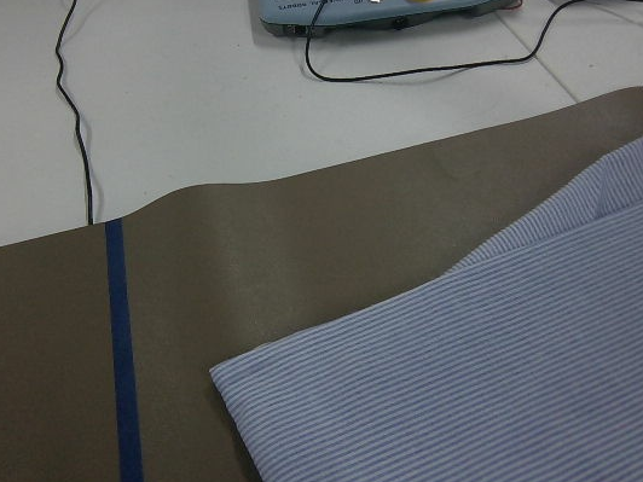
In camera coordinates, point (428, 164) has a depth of 348 mm.
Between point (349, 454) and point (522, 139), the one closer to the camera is point (349, 454).
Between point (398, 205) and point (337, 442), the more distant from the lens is point (398, 205).
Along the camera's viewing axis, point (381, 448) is 239 mm out.
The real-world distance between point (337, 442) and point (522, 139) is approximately 224 mm.
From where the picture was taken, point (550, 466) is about 236 mm away.
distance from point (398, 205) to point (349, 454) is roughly 146 mm
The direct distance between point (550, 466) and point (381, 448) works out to 69 mm.
